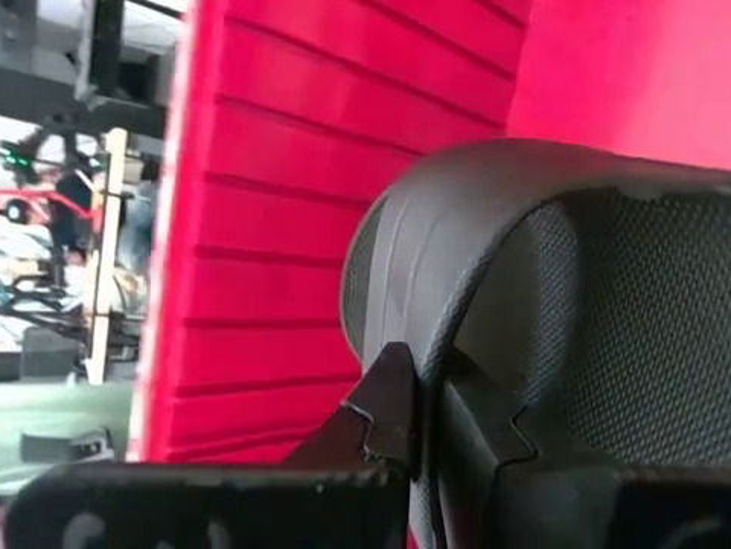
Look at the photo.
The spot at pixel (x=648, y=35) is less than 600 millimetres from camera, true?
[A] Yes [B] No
A
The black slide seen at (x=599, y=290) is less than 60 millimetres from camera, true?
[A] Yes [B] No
B
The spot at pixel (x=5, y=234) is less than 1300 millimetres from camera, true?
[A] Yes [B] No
B
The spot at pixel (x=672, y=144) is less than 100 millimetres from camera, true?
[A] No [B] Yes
A
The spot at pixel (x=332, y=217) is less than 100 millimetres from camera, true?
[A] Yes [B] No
B
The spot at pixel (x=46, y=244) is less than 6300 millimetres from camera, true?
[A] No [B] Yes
B
